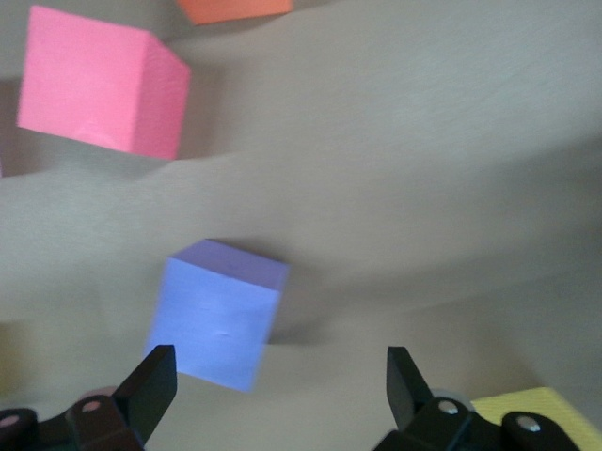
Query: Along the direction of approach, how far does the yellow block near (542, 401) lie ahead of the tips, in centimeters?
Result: 6.5 centimeters
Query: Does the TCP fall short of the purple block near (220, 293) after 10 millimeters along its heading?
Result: yes
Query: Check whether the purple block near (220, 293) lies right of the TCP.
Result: no
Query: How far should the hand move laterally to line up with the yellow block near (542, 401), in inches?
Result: 6.5 inches to the right
